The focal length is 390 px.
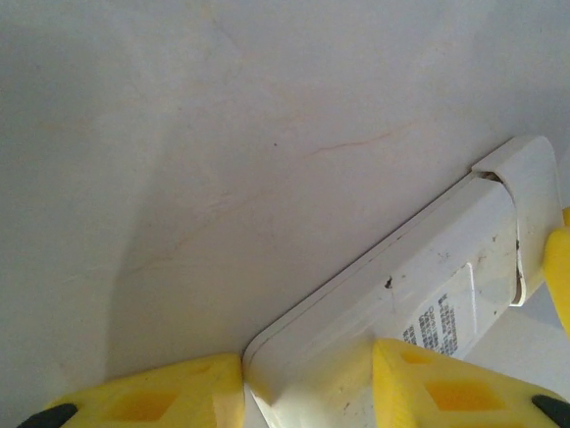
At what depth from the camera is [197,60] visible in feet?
0.213

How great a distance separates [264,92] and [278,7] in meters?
0.016

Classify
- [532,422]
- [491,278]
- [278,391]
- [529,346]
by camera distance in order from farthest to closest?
[529,346] → [491,278] → [278,391] → [532,422]

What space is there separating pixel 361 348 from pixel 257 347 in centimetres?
2.3

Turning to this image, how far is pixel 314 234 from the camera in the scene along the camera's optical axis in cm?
8.5

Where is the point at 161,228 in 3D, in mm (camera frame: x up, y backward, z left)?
(-3, -68, 22)

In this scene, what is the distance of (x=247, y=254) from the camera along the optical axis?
0.077 metres

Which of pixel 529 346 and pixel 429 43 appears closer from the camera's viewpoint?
pixel 429 43

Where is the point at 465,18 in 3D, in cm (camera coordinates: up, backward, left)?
(4.9, -9.5, -4.6)

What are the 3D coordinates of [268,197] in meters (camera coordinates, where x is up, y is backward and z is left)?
(0.003, -0.076, 0.003)

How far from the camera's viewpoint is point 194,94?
66 millimetres

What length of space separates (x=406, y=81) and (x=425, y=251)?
4.2cm

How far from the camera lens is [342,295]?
8.9 centimetres

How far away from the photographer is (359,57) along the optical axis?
0.081 meters

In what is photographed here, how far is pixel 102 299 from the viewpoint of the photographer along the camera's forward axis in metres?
0.067

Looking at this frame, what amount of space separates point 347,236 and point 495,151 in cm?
6.2

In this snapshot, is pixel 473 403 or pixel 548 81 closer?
pixel 473 403

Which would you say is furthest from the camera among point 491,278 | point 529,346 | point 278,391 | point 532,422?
point 529,346

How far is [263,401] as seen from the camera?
0.263ft

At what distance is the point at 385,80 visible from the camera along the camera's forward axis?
0.085m

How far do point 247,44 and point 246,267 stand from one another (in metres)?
0.042

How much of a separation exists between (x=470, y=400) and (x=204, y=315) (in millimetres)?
52
